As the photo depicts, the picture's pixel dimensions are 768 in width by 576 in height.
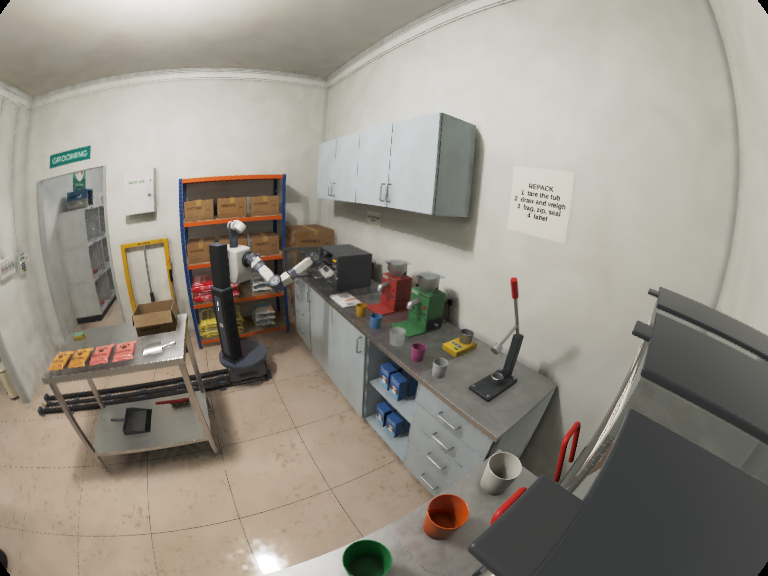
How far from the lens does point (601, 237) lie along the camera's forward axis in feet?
3.177

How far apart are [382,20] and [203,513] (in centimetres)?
354.8

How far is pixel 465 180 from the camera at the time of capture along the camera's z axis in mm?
1494

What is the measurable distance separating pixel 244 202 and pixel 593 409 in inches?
125.54

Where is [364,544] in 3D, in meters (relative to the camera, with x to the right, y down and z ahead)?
(-0.046, 0.600, 0.473)

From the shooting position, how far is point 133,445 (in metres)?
1.131

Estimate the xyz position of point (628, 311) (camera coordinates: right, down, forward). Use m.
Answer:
(1.043, 0.100, 0.895)

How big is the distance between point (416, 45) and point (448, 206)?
56.39 inches

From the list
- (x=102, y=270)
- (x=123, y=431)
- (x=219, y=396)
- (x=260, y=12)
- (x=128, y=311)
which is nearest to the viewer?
(x=123, y=431)

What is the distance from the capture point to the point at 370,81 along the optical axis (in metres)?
2.176

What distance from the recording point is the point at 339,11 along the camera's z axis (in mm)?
1359

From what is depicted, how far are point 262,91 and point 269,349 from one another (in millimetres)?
2918

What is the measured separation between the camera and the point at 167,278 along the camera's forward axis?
2.578 meters

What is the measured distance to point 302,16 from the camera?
1.386 m

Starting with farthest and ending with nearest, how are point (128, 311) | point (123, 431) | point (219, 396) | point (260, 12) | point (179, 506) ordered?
point (128, 311), point (219, 396), point (260, 12), point (123, 431), point (179, 506)

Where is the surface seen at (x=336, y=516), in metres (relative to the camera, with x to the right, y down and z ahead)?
(-0.271, 1.302, 1.239)

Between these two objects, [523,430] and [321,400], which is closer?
[523,430]

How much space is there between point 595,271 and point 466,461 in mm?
1031

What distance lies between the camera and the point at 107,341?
113.6 cm

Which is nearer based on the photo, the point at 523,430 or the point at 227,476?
the point at 523,430

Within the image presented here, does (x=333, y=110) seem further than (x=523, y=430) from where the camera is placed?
Yes

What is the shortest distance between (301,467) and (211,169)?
9.725ft

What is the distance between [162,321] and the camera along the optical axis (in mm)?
1327
